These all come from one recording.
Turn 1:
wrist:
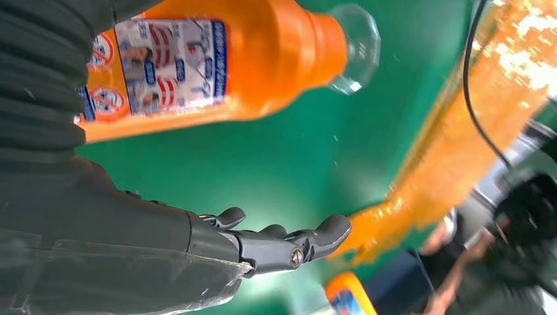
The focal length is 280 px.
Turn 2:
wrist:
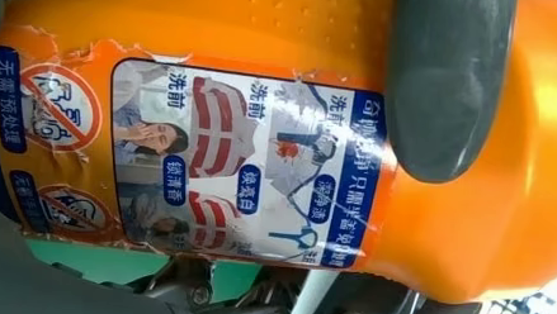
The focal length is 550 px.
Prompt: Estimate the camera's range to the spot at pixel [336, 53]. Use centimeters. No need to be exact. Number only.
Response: 13

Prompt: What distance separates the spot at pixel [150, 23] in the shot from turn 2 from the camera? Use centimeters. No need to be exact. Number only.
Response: 13

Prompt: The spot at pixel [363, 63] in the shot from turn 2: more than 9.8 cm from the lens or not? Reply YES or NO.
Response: YES.

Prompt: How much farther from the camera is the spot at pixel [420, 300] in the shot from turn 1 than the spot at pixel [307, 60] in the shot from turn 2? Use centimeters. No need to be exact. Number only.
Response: 60

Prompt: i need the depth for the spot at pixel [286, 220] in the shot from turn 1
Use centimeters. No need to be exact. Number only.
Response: 42

